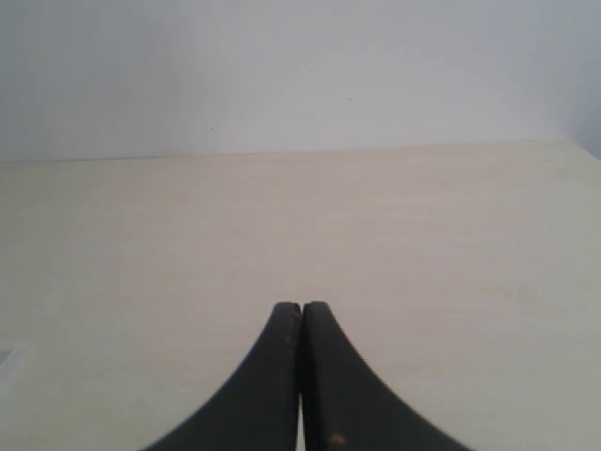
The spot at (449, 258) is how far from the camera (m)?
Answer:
0.462 meters
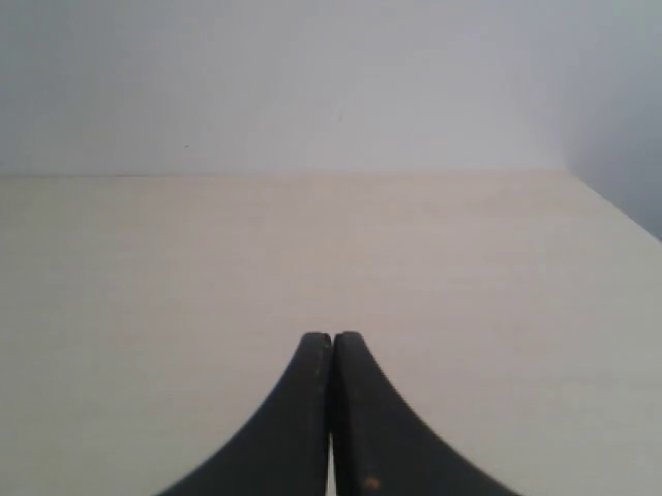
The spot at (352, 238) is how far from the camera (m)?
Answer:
0.565 meters
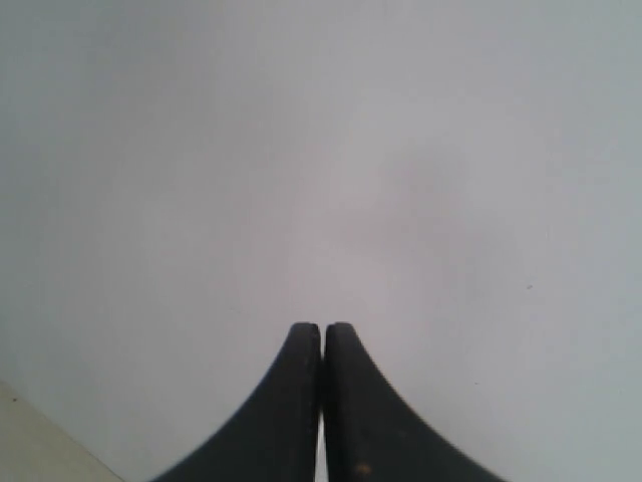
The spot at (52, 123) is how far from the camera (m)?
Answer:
0.723 meters
